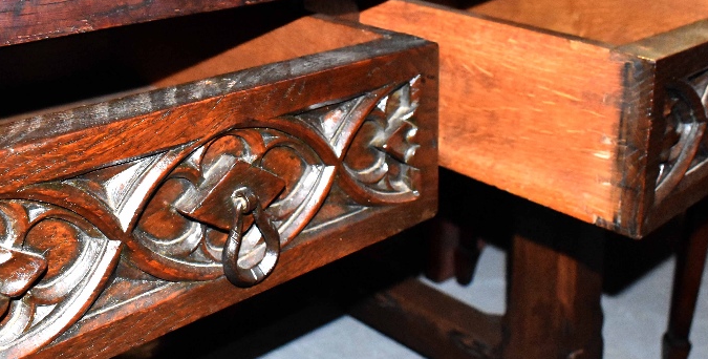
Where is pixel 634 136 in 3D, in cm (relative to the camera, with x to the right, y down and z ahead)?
(24, -4, 83)

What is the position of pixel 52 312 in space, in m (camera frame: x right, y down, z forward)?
(-0.21, 0.09, 0.66)

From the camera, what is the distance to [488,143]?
3.13 ft

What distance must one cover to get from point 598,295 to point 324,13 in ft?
2.00

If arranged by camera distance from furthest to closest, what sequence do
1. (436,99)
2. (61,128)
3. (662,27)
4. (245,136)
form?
(662,27) > (436,99) > (245,136) > (61,128)

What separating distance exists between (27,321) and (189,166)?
157 mm

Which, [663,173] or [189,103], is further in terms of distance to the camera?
[663,173]

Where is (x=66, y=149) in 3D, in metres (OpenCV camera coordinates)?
(-0.19, -0.02, 0.61)

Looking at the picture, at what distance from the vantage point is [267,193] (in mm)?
759

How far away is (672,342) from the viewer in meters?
1.85

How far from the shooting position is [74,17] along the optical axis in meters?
0.67

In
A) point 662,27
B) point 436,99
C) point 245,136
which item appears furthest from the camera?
point 662,27

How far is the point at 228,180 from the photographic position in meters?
0.72

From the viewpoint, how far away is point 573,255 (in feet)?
4.34

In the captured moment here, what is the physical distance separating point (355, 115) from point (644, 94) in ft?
0.80

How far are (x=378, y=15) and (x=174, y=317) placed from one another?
450mm

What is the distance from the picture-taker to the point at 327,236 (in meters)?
0.83

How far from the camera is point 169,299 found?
0.72 meters

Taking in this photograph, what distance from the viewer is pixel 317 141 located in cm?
78

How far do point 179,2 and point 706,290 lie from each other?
1.79m

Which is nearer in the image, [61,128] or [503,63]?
[61,128]

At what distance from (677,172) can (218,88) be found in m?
0.46

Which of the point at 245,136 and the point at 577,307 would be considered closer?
the point at 245,136
